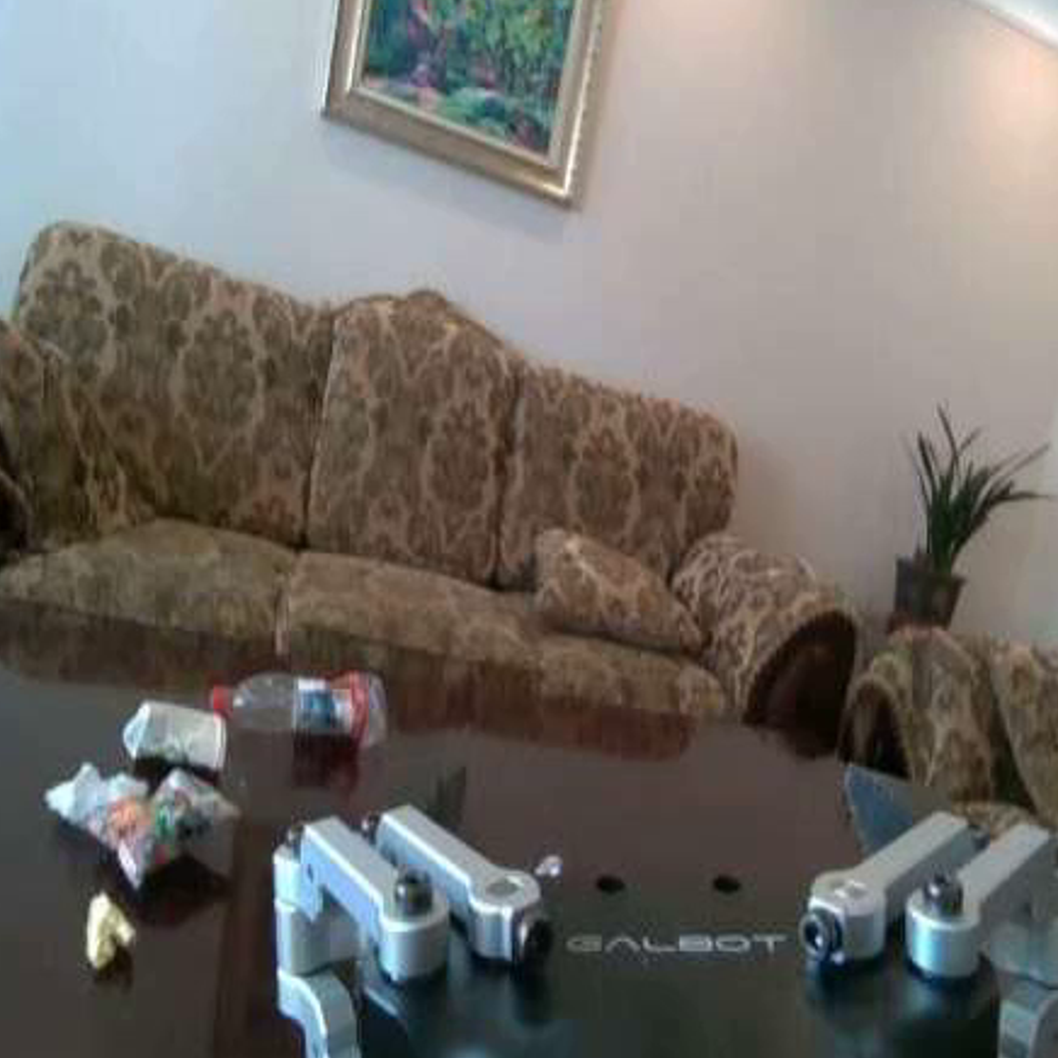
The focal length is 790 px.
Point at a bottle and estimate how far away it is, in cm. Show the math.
Location: (270, 702)
Endpoints: (212, 709), (384, 709)
Span in pixels = 384 - 212 = 172 px
Actual span ≈ 21.9 cm
Distance from the camera = focal length · actual span / span in pixels = 790 · 21.9 / 172 = 100.6 cm
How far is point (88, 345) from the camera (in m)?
2.07
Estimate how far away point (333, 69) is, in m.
2.46
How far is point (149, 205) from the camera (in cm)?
236.8
